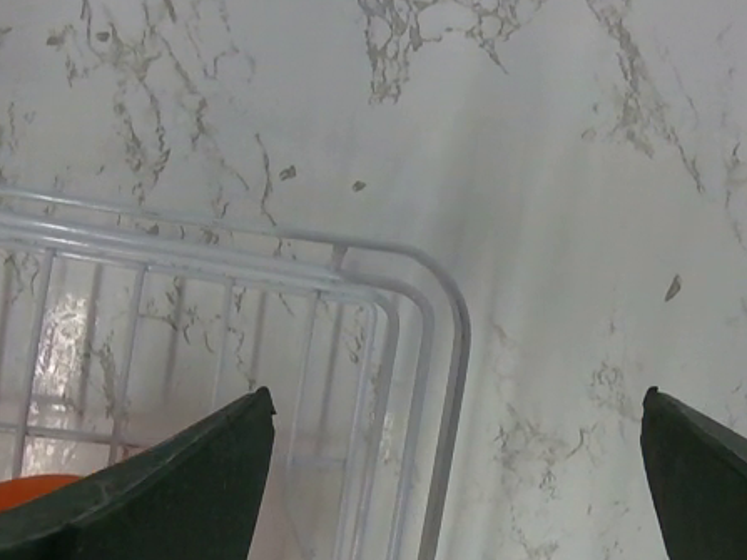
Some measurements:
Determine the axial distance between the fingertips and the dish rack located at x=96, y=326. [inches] Roughly 3.0 inches ahead of the tips.
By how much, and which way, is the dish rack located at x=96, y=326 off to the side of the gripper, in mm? About 135 millimeters to the left, I think.
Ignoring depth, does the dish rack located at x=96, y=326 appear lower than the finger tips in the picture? No.
